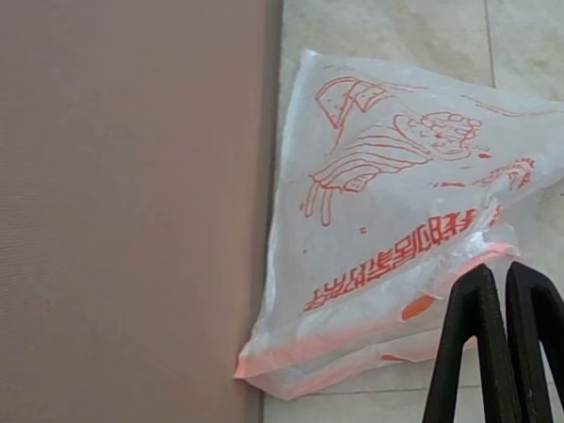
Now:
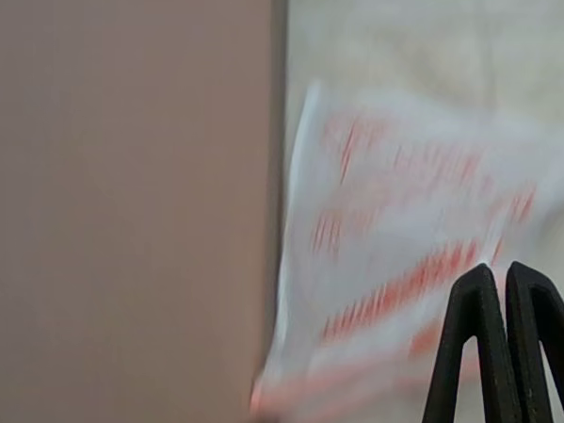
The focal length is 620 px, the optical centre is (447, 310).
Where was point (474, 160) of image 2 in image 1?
[472, 130]
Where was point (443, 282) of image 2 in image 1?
[436, 253]
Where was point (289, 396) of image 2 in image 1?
[275, 364]
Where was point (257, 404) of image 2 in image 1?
[243, 373]
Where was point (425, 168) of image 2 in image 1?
[422, 135]
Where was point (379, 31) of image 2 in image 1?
out of view
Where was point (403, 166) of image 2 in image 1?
[399, 132]
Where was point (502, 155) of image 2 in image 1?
[501, 127]
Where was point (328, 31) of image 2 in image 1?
out of view
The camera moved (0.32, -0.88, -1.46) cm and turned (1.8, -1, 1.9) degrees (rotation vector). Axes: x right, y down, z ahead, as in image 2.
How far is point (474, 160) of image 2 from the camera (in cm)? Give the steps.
In image 1: (472, 130)
Lens distortion: small
Without the rotation = (472, 130) rotated by (-1.8, 1, -1.9) degrees = (477, 150)
Disparity in y = 150 - 160 = -10 px
Pixels from centre = 150 - 310 = -160 px
Depth = (focal length × move down - pixels from centre × move ahead) / disparity = (620 × (-0.88) - (-160) × (-1.46)) / (-10) = (-545.6 - 233.6) / (-10) = -779.2 / (-10) = 77.9 cm
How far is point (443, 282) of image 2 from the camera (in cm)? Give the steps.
In image 1: (436, 253)
Lens distortion: small
Without the rotation = (436, 253) rotated by (-1.8, 1, -1.9) degrees = (445, 273)
Disparity in y = 273 - 282 = -9 px, too small to triangulate
Estimated depth ≈ 48.8 cm
